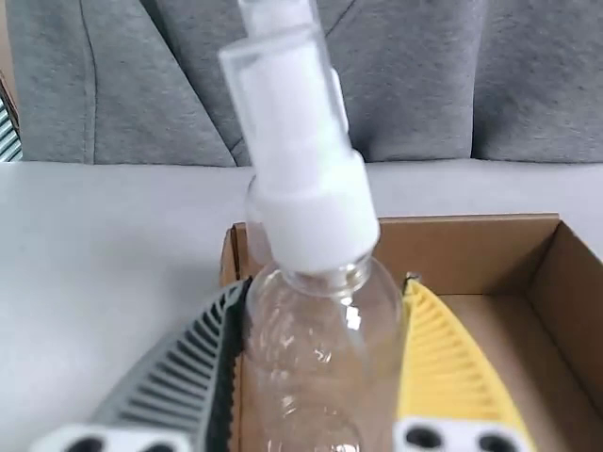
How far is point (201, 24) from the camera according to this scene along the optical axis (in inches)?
12.39

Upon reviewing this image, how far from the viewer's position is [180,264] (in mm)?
274

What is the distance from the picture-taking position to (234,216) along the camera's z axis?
1.067ft

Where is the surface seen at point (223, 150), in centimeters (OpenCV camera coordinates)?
(-7.3, -7.1, 39.4)

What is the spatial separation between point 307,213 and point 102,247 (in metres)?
0.238

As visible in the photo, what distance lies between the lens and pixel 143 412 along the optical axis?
0.268 ft

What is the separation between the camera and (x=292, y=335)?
10.2 centimetres

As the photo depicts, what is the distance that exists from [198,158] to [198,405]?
1.107ft

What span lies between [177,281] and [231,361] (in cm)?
16.9

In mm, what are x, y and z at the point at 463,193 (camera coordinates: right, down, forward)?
(140, -29, 372)

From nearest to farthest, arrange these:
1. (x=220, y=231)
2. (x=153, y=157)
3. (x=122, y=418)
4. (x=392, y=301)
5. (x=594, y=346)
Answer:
(x=122, y=418), (x=392, y=301), (x=594, y=346), (x=220, y=231), (x=153, y=157)

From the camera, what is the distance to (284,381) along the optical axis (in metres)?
0.104

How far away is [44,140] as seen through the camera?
381 millimetres

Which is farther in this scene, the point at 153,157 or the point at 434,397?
the point at 153,157

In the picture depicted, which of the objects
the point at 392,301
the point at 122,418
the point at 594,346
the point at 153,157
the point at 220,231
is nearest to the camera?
the point at 122,418

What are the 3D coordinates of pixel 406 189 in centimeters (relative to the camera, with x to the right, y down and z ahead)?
(9.2, -3.3, 37.6)

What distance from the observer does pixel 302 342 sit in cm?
10.2

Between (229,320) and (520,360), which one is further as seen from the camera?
(520,360)

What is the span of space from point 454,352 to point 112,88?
0.355 metres

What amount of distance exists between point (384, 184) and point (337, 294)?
0.985 feet

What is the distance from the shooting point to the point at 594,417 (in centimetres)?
19.6

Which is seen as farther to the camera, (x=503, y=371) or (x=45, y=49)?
(x=45, y=49)

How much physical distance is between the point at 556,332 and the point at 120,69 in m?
0.356
